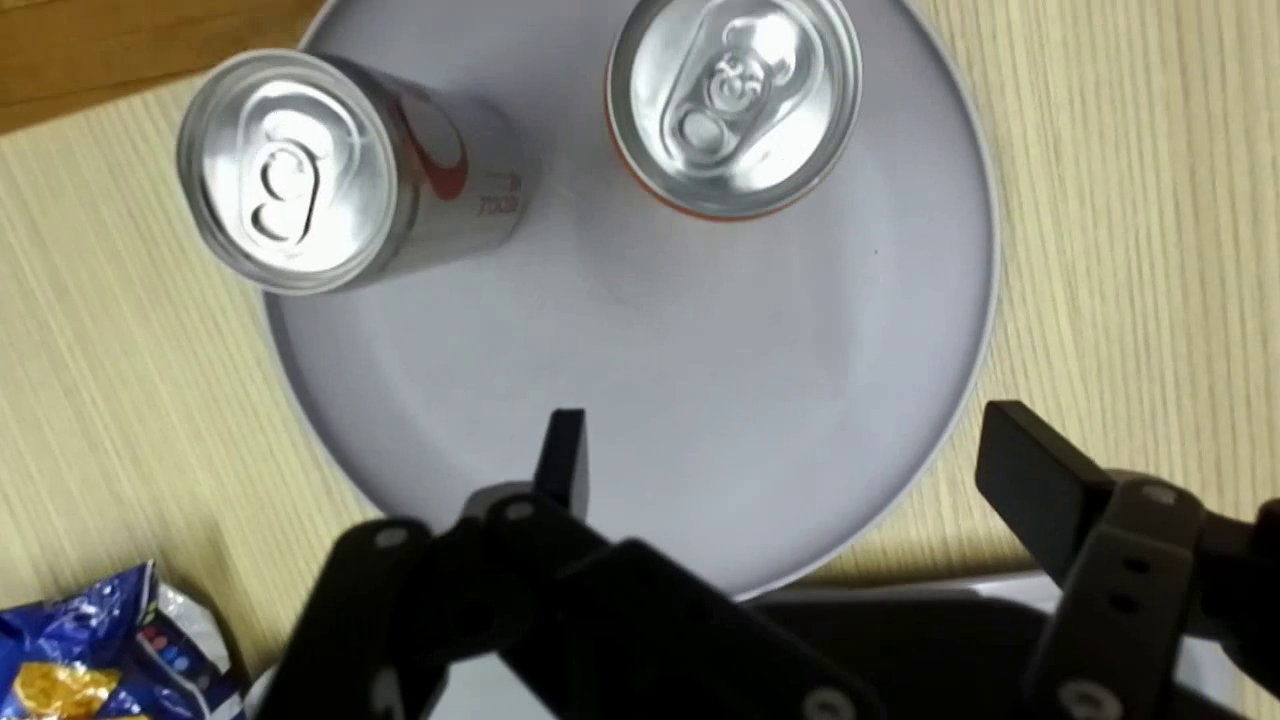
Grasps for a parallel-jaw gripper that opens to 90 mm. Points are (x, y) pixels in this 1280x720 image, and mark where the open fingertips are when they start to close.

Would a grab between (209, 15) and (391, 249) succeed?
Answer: No

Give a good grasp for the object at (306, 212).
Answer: [[333, 19], [373, 317]]

